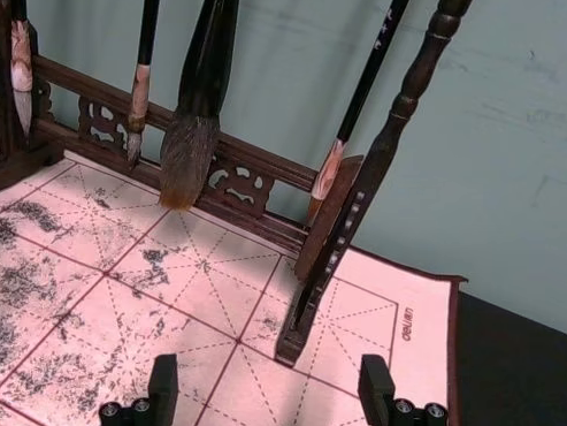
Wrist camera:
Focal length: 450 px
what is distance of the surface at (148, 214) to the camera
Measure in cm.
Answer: 35.8
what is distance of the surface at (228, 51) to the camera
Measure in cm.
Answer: 23.0
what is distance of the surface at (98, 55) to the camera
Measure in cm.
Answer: 39.2
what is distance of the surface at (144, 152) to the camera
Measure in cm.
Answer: 36.2
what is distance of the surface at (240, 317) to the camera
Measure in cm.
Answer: 30.4
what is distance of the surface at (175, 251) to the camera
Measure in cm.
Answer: 33.5
